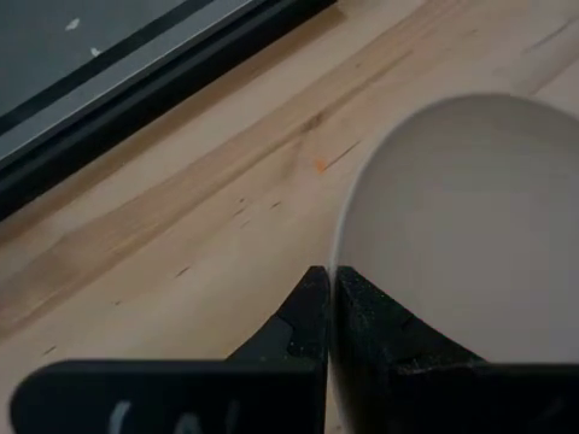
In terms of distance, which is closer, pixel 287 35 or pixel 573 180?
pixel 573 180

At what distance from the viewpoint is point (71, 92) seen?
4.333 ft

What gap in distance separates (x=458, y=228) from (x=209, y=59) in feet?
0.596

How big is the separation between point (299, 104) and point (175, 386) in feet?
0.739

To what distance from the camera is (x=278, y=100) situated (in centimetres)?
24.5

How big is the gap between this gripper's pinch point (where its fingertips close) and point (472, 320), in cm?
6.6

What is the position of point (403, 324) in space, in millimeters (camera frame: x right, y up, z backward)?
(21, -20, -71)

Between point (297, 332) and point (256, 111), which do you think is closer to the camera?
point (297, 332)

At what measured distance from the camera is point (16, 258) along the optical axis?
228 millimetres

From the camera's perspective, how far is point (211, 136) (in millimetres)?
242

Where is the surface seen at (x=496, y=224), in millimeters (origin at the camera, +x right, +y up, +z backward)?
(86, -3, -159)

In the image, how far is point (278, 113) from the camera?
9.53 inches

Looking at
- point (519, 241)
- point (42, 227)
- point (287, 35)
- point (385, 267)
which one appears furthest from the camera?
point (287, 35)

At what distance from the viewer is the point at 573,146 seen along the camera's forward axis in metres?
0.173

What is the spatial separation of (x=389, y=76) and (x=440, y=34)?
4.7 cm

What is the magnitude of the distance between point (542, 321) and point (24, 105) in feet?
5.215

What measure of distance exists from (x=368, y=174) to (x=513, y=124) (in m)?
0.077

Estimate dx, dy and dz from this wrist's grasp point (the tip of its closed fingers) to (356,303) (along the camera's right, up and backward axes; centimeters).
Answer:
(0.1, 0.2, 2.7)

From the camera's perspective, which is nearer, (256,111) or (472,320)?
(472,320)

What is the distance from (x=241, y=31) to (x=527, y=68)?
17.8cm

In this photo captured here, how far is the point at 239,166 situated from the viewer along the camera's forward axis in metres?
0.233

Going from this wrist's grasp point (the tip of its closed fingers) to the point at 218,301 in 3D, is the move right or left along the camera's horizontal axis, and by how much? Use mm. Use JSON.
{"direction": "left", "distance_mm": 50}

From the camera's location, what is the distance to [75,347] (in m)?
0.207

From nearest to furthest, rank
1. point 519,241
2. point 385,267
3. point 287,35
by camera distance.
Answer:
point 385,267, point 519,241, point 287,35

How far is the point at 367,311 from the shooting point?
7.7cm

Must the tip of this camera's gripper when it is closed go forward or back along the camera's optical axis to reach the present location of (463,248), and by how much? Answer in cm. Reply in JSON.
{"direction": "forward", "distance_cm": 4.1}

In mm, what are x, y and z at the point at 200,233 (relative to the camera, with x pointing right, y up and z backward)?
(-50, -9, -221)
